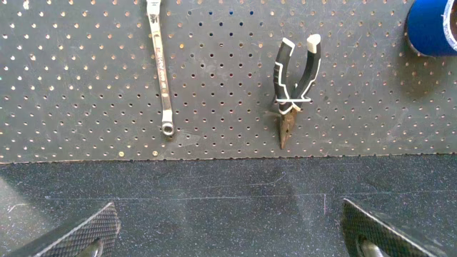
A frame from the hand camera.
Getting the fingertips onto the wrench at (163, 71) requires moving 0.09 m to the left, 0.01 m up and 0.23 m forward.
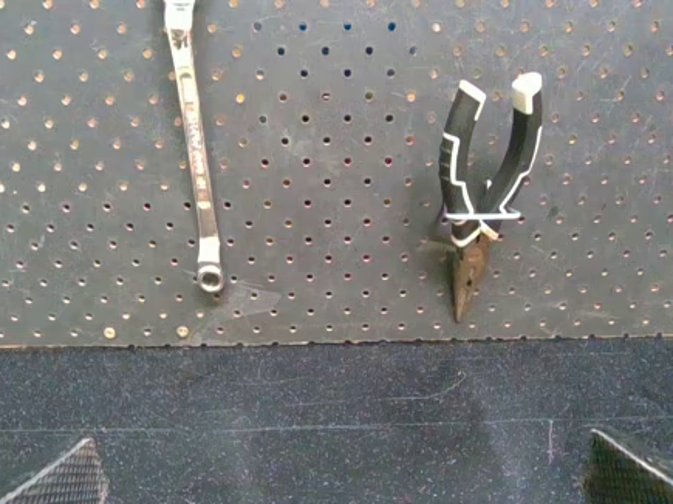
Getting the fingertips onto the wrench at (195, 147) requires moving 0.10 m to the left, 0.01 m up and 0.23 m forward.
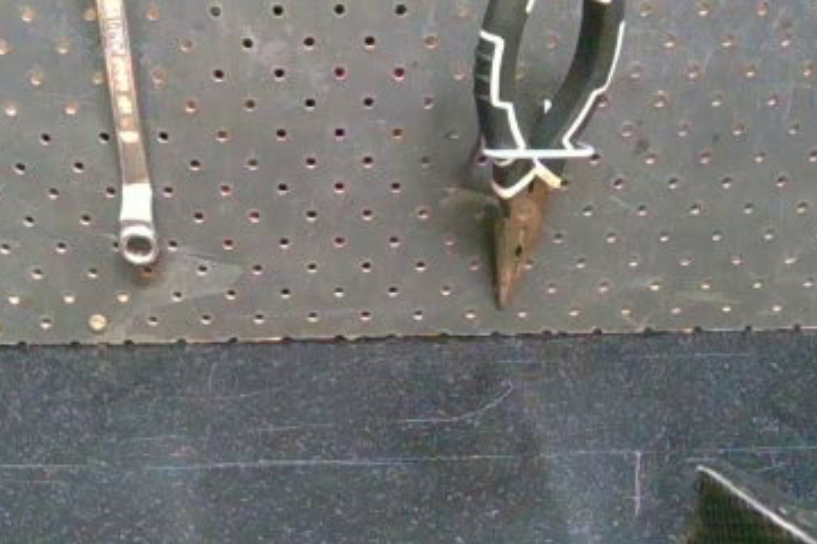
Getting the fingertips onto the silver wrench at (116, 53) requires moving 0.10 m to the left, 0.01 m up and 0.23 m forward.
